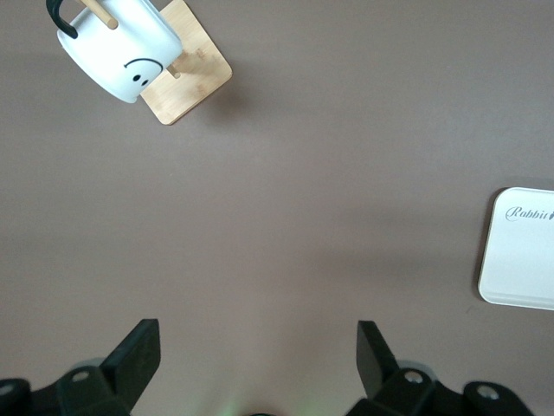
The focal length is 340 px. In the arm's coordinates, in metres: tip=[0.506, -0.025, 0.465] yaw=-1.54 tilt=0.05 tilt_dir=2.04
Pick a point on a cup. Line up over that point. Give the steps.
Cup: at (117, 52)
Where the gripper would land: (286, 216)
Gap right in the picture: about -0.143 m
Gap up in the picture: about 0.193 m
Picture right, in the arm's axes = (cos(yaw), sin(yaw)) = (cos(-1.54), sin(-1.54)) = (0.031, -1.000)
Picture up, in the arm's axes = (-sin(yaw), cos(yaw)) = (1.000, 0.031)
Move = gap right * picture right + gap up * picture up = -0.143 * (0.031, -1.000) + 0.193 * (1.000, 0.031) = (0.189, 0.149) m
Goal = tip + move = (0.506, -0.025) + (0.189, 0.149) = (0.695, 0.124) m
Length of the move = sqrt(0.189^2 + 0.149^2) = 0.241 m
Lined up before the move (within 0.02 m)? 0.241 >= 0.02, so no
